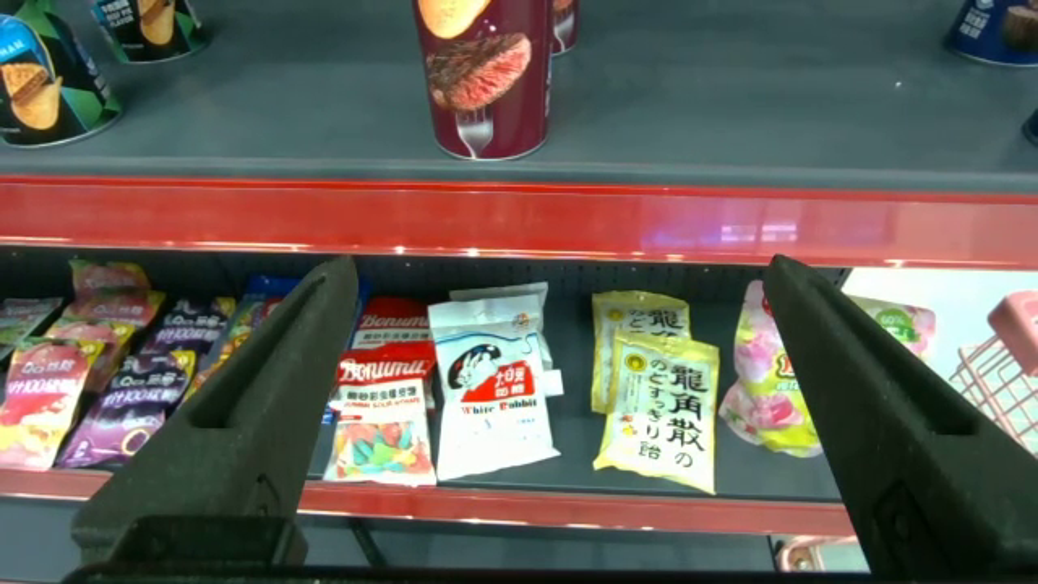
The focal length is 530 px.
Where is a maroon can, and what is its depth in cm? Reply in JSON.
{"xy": [484, 38], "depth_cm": 23.1}
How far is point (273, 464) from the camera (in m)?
0.083
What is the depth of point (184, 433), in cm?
7.5
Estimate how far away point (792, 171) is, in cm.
26.8
